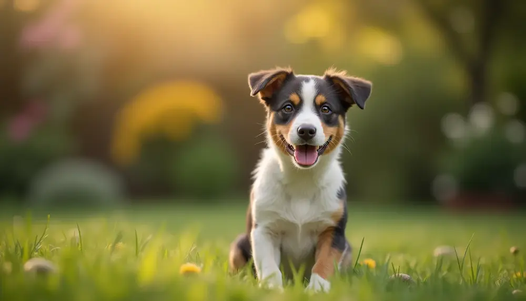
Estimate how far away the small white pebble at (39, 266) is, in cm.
223.0
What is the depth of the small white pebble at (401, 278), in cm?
301.2
